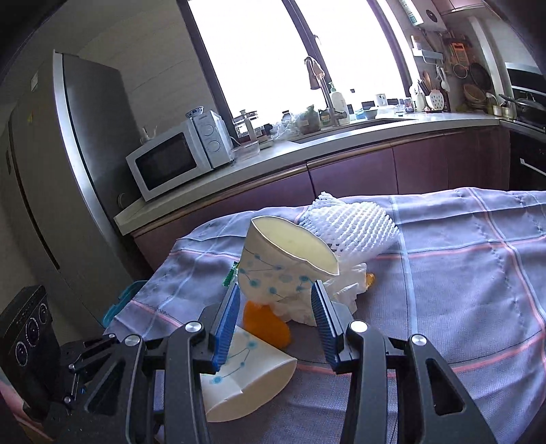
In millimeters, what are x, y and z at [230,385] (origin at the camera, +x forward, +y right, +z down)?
(116, -30, 104)

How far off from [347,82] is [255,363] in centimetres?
157.5

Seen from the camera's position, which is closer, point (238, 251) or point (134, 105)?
point (238, 251)

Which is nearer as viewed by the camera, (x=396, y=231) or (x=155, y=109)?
(x=396, y=231)

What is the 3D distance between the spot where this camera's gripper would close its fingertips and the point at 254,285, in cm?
6.7

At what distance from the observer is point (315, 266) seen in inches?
7.00

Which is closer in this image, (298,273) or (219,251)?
(298,273)

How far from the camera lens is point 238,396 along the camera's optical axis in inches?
4.36

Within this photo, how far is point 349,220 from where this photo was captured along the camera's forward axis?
0.743 ft

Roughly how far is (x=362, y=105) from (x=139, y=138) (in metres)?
1.36

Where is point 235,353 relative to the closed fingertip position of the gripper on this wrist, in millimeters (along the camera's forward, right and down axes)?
(15, -31, 56)

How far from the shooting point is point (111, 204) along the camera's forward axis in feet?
2.20

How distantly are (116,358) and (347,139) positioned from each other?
0.74m

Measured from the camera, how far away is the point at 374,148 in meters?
0.63

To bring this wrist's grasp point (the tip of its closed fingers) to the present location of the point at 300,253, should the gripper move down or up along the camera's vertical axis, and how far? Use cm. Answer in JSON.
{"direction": "up", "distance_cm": 2.1}

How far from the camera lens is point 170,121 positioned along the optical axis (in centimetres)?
99.1

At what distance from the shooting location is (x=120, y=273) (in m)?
0.67

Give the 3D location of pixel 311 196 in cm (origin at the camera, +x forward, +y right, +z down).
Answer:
(69.7, 12.8, -13.5)

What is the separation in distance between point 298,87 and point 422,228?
4.100 ft

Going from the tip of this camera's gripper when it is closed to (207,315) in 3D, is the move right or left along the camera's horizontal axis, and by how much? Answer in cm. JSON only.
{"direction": "left", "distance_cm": 3.2}

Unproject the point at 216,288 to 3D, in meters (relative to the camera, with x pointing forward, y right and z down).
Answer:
(0.298, -0.086, 0.078)

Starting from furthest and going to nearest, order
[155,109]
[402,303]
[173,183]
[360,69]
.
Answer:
1. [360,69]
2. [155,109]
3. [173,183]
4. [402,303]

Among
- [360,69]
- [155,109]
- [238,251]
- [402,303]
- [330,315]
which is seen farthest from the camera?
[360,69]

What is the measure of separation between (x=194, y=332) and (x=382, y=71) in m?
1.79

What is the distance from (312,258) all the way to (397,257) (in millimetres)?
129

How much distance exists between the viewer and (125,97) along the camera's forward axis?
0.83 metres

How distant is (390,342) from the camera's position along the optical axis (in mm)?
68
